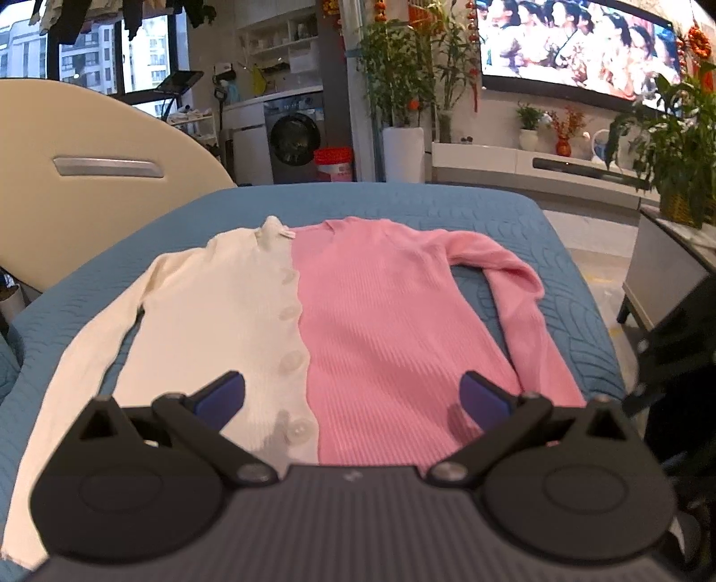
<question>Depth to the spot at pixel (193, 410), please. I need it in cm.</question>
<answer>9.3 cm</answer>
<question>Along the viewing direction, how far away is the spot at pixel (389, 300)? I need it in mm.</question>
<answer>326 mm</answer>
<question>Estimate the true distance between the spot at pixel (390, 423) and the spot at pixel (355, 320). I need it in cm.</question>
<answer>11.1 cm</answer>
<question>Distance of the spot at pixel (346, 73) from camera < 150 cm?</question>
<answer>no</answer>
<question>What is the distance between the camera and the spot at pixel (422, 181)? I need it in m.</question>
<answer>2.235 m</answer>
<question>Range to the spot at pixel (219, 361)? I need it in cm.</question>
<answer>26.5 cm</answer>
